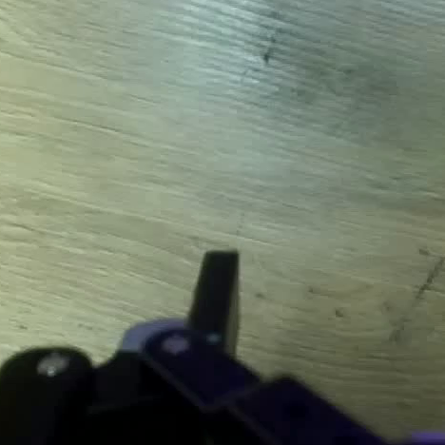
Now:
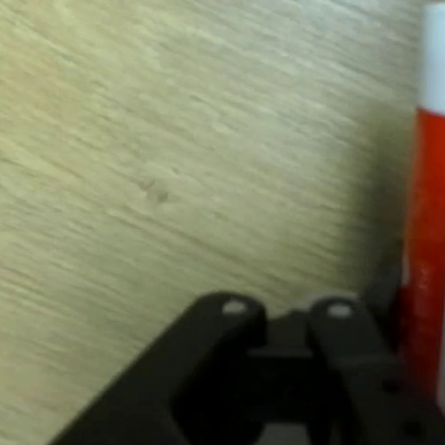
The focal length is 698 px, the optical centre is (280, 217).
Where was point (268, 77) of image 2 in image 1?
out of view
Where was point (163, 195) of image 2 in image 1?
out of view
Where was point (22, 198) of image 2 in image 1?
out of view
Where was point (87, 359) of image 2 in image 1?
out of view
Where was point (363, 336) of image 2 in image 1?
on the gripper
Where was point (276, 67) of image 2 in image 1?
out of view
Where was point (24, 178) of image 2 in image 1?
out of view
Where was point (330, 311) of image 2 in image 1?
on the gripper
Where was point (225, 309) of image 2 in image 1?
on the gripper
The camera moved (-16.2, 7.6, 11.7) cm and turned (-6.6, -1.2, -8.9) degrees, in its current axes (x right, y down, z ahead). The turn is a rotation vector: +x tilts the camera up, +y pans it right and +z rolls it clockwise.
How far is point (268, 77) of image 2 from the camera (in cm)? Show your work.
Match in image 1: out of view, so can't triangulate
Depth by eye ≈ 21.1 cm
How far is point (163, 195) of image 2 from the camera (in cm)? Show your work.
Match in image 1: out of view, so can't triangulate
Depth by eye ≈ 22.0 cm
